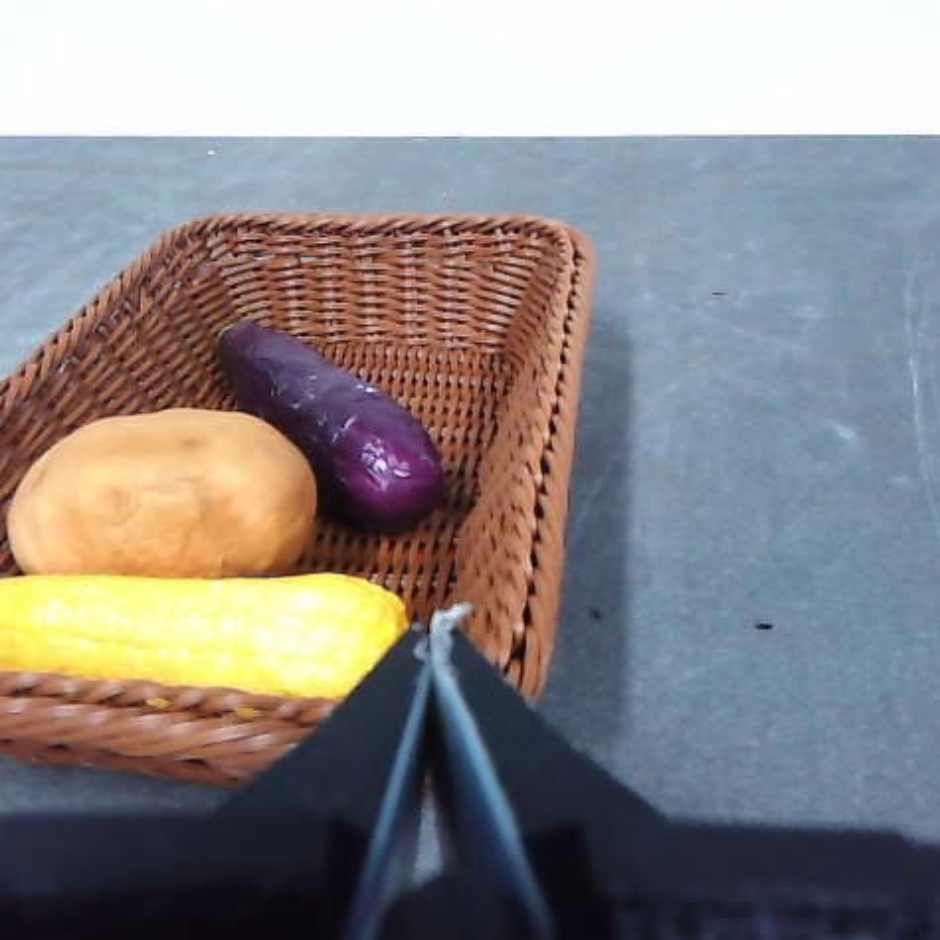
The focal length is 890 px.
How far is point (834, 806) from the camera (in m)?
0.235
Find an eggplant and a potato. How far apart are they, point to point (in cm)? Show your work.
Eggplant: pixel (373, 456), depth ≈ 28.7 cm
Potato: pixel (175, 493), depth ≈ 24.8 cm
Difference across the image ≈ 5.3 cm
Depth difference = 28.7 - 24.8 = 3.9 cm
Distance = √(difference across the image² + depth difference²) = √(5.3² + 3.9²) = 6.6 cm
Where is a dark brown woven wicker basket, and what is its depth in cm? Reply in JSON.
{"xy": [456, 311], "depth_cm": 41.2}
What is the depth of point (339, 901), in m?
0.064
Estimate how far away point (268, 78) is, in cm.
72.2
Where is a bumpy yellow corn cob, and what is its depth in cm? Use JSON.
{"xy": [305, 634], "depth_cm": 21.7}
